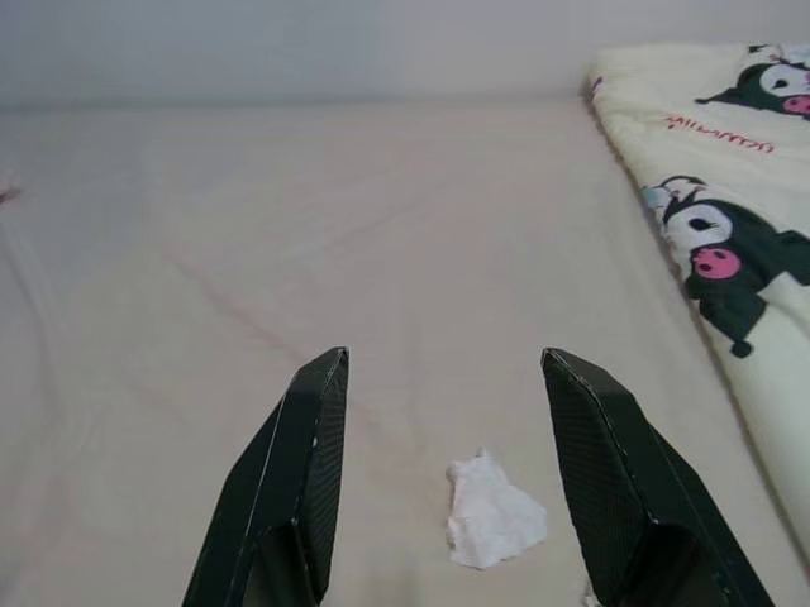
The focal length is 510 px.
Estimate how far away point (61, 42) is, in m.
0.89
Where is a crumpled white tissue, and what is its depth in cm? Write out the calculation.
Location: (492, 516)
Endpoints: (496, 460), (496, 564)
Span in pixels = 564 - 460 = 104 px
Actual span: about 7.8 cm
Distance from the camera = focal length * actual span / span in pixels = 510 * 7.8 / 104 = 38.2 cm
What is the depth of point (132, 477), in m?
0.42
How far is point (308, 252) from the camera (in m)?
0.63
